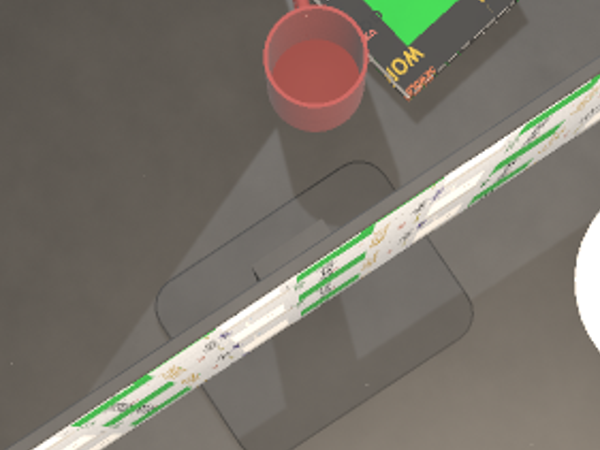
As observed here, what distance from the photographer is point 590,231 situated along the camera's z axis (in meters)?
1.32

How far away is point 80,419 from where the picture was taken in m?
0.89

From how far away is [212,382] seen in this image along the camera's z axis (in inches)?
51.89

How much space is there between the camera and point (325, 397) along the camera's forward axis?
131.6 cm

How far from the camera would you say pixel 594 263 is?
1322mm

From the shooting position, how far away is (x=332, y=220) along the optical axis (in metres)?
1.33

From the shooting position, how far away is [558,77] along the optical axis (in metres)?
1.36

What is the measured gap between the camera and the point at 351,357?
1.32m
